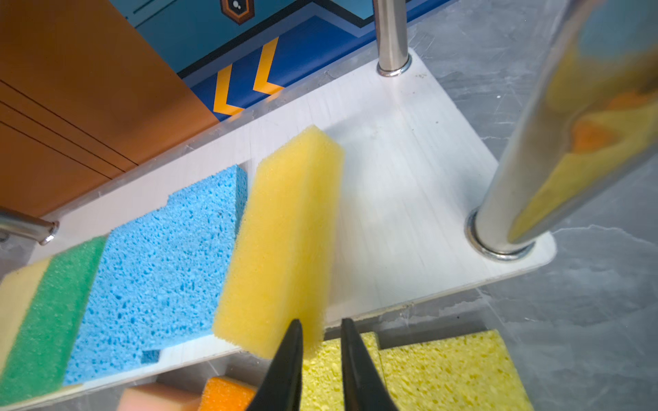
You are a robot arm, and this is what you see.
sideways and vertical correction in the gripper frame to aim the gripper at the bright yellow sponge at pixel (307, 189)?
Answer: The in-plane displacement from the gripper axis to the bright yellow sponge at pixel (307, 189) amounts to 6 mm to the left and 34 mm up.
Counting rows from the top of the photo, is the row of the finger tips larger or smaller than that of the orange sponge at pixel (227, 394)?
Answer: The row number is smaller for the finger tips.
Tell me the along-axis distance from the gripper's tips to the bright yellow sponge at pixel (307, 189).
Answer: The bright yellow sponge at pixel (307, 189) is 56 mm ahead.
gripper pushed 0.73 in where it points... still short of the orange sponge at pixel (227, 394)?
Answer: yes
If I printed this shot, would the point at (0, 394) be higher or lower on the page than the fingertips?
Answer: The point at (0, 394) is lower in the shot.
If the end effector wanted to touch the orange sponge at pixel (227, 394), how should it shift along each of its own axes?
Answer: In the end effector's own frame, reaching the orange sponge at pixel (227, 394) takes a move of 72 mm to the left, 121 mm down and 35 mm forward.
